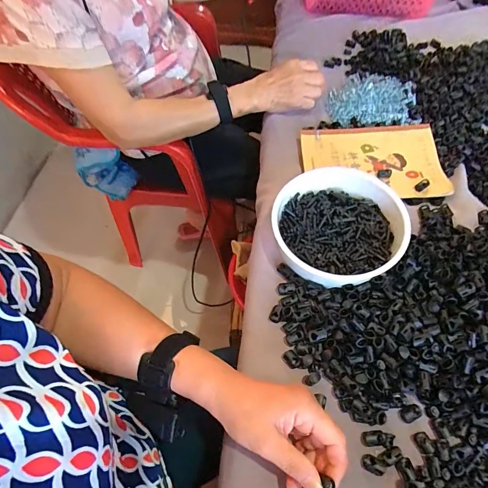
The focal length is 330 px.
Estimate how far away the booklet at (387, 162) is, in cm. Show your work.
Edges: (302, 169), (440, 163)
Physical size: about 21.4 cm
Size in pixels = sqrt((440 - 302)^2 + (169 - 163)^2) = 138 px
Distance from the camera = focal length * physical size / size in pixels = 330 * 21.4 / 138 = 51.2 cm
